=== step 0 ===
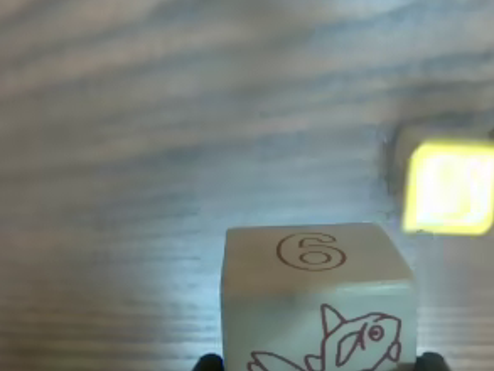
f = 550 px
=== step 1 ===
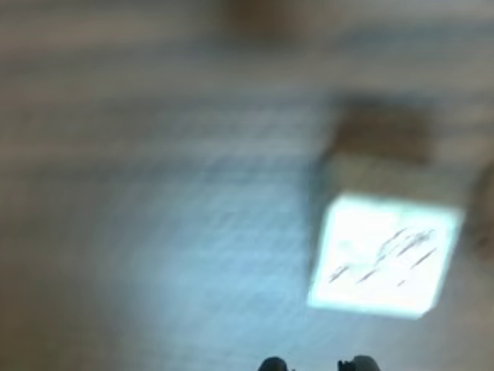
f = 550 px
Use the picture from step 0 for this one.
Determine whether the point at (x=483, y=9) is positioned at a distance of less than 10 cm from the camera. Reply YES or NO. NO
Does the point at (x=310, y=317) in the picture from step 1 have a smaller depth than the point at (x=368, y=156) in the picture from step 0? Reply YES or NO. YES
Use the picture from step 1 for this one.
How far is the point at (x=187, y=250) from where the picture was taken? 16.5 cm
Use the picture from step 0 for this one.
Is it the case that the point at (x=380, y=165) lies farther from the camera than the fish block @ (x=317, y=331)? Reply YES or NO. YES
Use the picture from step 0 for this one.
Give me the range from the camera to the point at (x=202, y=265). 22.1 cm
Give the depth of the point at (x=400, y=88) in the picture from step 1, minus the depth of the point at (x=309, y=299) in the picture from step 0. 5.6 cm
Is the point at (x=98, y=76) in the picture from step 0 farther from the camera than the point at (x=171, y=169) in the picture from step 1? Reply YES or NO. YES
